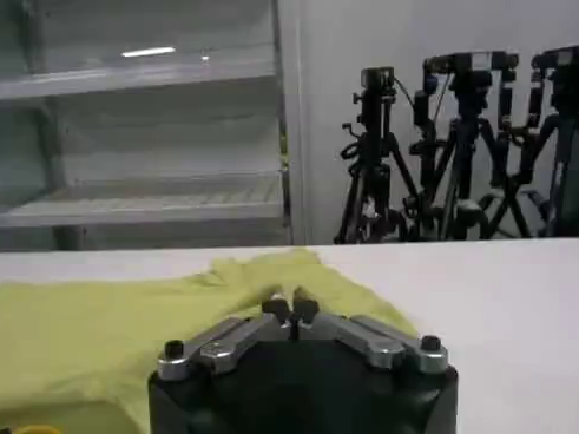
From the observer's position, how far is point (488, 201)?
1.236 meters

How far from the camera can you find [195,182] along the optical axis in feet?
4.412

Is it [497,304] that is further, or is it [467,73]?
[467,73]

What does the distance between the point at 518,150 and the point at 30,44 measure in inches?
68.52

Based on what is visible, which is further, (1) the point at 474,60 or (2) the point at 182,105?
(2) the point at 182,105

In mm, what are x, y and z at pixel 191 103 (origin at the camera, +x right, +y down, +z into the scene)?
(-343, -397, 1364)

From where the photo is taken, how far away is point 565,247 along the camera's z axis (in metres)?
0.537

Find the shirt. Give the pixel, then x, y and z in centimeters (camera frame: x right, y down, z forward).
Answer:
(74, 341), at (-21.8, 12.6, 38.7)

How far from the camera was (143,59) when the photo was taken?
137.4 cm

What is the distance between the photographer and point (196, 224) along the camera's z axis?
1.445m

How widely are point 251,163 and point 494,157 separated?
78.5 cm

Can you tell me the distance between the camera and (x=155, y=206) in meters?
1.100

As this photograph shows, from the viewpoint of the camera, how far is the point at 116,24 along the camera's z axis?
1349 mm

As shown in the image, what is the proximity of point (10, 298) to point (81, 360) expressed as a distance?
206mm

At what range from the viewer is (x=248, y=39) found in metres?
1.343

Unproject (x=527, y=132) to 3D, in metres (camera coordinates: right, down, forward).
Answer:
(0.734, -0.259, 1.217)

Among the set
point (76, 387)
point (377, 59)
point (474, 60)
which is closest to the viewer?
point (76, 387)

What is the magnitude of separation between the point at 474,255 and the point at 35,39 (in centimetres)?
158.5
